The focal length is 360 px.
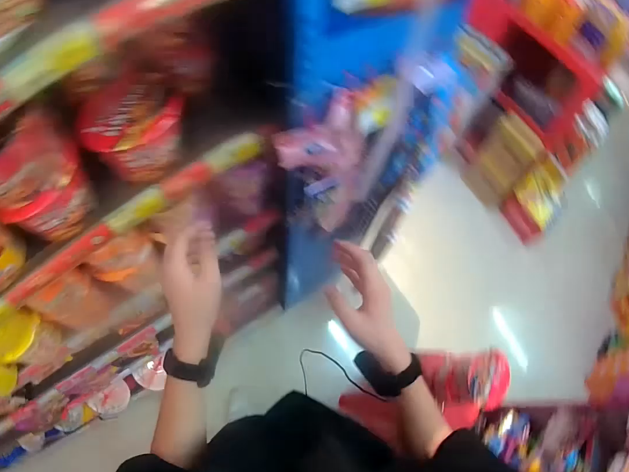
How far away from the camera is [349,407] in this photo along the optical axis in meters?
1.414

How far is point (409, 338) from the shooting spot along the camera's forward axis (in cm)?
145.5

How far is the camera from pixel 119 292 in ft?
2.018

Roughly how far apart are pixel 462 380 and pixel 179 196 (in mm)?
776

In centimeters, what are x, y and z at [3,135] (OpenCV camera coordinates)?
(-27.0, -10.4, 22.1)

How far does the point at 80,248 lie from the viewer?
0.422m

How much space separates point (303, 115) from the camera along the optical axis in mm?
460

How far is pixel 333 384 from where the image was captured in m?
1.359

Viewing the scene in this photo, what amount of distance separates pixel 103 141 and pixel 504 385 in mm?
929

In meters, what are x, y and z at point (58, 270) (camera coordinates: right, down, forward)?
(-0.358, 0.042, 0.408)

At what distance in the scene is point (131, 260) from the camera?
0.556 meters

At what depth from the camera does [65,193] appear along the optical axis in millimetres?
343

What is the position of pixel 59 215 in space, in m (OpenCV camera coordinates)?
(-0.305, -0.033, 0.353)

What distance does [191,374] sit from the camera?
355 mm

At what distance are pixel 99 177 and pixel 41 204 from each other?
0.160 meters

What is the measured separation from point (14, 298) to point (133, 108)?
1.066ft
